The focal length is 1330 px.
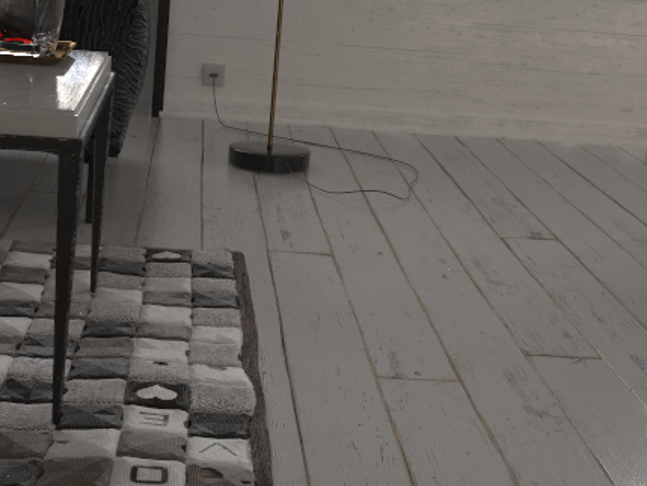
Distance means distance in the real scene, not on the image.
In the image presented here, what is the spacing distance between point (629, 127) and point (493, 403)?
9.60ft

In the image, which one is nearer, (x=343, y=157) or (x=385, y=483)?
(x=385, y=483)

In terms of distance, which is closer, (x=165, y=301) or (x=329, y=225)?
(x=165, y=301)

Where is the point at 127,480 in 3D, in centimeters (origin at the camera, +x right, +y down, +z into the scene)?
(-27, 33, 191)

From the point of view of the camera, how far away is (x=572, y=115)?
5.08 metres

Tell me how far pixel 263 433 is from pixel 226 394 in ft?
0.47

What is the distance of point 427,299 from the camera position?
296 cm

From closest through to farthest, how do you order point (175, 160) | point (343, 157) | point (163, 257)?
point (163, 257), point (175, 160), point (343, 157)

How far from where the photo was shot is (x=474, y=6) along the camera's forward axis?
4933 mm

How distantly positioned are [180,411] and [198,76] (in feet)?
9.45

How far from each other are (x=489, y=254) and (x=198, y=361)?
1.17m

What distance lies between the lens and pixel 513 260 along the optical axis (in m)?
3.35

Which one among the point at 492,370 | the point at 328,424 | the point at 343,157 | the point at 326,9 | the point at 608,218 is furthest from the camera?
the point at 326,9

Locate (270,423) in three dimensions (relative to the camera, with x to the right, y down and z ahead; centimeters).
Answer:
(-9, 29, 222)

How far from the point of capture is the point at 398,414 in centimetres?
231

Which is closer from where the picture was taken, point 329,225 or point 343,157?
point 329,225

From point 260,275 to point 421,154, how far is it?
5.51 feet

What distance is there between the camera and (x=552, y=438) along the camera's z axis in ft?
7.42

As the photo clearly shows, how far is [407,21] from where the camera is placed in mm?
4926

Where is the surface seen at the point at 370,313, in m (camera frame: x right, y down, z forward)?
(0.10, 0.14, 2.83)

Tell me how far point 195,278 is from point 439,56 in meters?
2.32

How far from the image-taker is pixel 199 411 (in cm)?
219

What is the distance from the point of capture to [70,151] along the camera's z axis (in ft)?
6.48
